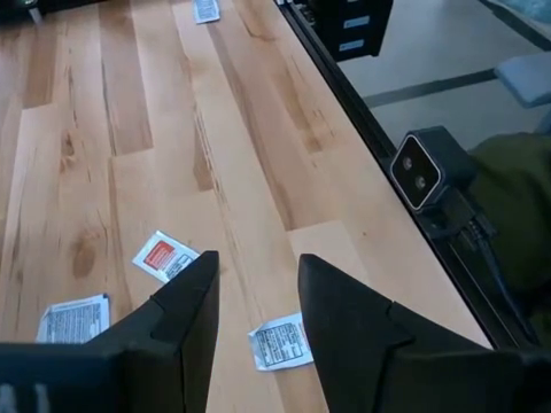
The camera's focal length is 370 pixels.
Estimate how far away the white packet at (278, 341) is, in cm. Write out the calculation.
Real size ≈ 2.9 cm
Endpoints: (273, 320), (285, 367)
Apparent size = √((285 - 273)² + (367 - 320)²) = 49 px
Depth = focal length × real size / apparent size = 370 × 2.9 / 49 = 21.9 cm
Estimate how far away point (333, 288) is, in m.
0.082
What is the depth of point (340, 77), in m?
0.384
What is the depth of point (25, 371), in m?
0.034
